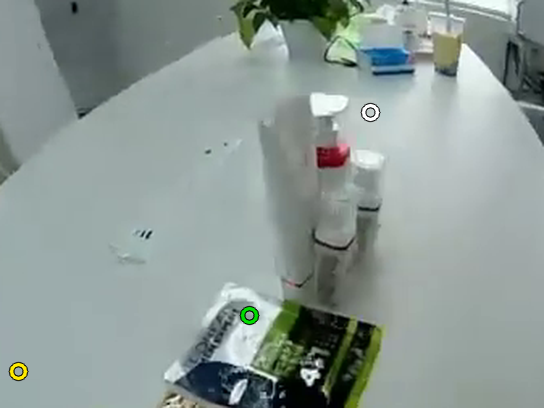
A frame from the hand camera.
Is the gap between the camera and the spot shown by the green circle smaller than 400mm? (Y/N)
Y

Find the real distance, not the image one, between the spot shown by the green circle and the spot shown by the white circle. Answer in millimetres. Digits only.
490

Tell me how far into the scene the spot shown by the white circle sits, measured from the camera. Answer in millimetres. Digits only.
633

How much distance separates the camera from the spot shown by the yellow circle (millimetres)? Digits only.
257

